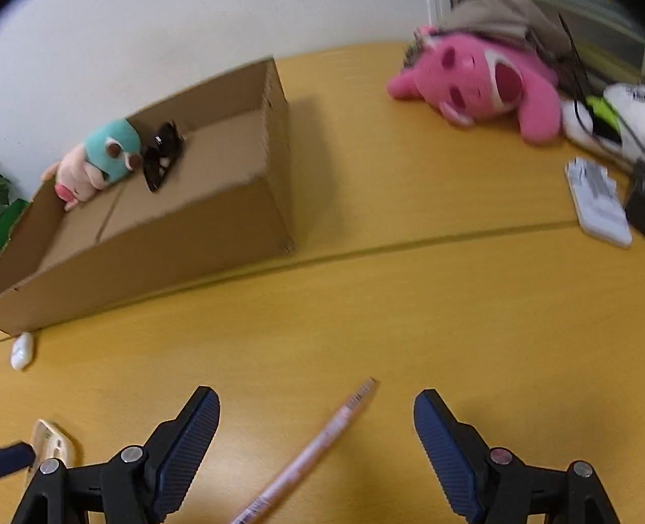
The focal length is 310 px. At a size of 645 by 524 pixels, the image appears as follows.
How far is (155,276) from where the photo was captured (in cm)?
22.9

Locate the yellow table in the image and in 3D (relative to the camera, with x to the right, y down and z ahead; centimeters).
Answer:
[415,319], at (5.8, 3.5, 18.8)

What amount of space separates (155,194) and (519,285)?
40.2cm

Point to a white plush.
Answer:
(634, 121)

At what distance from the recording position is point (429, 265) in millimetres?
212

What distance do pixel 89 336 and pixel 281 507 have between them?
0.787 ft

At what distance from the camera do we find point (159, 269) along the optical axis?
0.223m

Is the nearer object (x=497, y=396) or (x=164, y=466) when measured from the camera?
(x=164, y=466)

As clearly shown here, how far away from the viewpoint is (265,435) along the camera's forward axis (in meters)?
0.157

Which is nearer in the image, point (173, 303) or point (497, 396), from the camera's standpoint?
point (497, 396)

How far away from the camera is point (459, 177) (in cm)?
27.0

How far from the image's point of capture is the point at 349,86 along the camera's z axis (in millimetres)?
479

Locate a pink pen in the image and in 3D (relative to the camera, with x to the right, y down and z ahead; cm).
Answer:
[294, 477], at (-1.5, 11.4, 13.6)

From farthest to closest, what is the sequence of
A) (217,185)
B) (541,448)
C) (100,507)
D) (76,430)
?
(217,185), (76,430), (541,448), (100,507)

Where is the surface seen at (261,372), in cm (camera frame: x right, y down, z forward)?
(-3.8, 6.9, 18.4)

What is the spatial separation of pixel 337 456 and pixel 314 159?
0.284 meters

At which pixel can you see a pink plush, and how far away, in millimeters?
(481, 87), 276 millimeters

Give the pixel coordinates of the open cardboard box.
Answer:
(151, 207)

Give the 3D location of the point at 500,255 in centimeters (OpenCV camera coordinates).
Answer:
(13.2, -0.8, 20.6)

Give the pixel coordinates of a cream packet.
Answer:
(54,444)

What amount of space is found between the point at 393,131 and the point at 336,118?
0.288ft

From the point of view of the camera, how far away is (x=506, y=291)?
0.187m

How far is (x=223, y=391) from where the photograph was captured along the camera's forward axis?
179mm
